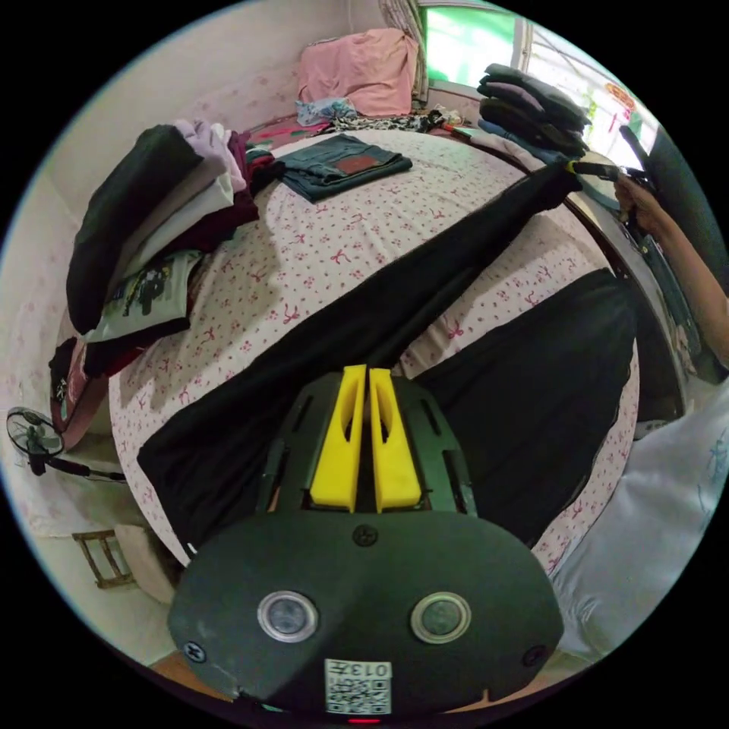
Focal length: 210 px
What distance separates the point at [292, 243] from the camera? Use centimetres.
About 34.8 cm.
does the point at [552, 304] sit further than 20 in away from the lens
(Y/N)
N.
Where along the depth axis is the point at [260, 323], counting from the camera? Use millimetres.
About 305 mm.
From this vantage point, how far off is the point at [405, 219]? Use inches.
About 13.8 in.
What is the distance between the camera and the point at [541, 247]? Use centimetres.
About 32.7 cm.
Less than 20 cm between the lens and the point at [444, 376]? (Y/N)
N.
